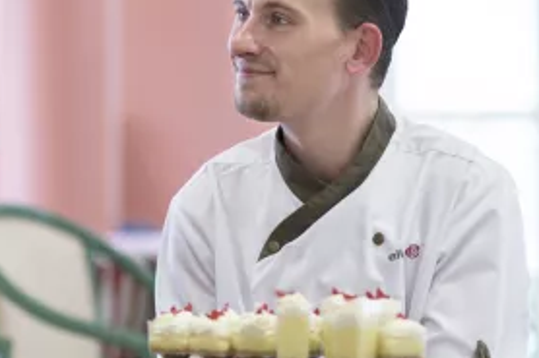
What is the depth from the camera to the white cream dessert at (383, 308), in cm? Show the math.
Edge pixels: (378, 287), (393, 319)
Actual size across the line of sight ~ 3.3 cm
Apparent size = sqrt((393 - 378)**2 + (319 - 287)**2) = 35 px
Focal length ~ 3810 px
Distance from the camera = focal length * actual size / apparent size = 3810 * 3.3 / 35 = 359.2 cm
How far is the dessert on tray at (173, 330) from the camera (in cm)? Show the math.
Edge pixels: (172, 307), (172, 355)
Actual size across the line of sight ~ 4.7 cm
Apparent size = 355 - 307 = 48 px
Distance from the camera = focal length * actual size / apparent size = 3810 * 4.7 / 48 = 373.1 cm
